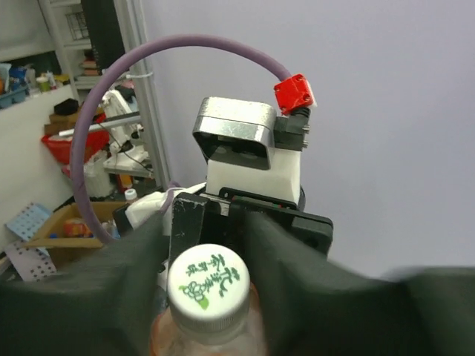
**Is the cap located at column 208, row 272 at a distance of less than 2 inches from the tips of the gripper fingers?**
yes

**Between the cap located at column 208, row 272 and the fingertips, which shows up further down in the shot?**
the cap located at column 208, row 272

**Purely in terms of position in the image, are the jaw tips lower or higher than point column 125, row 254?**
higher

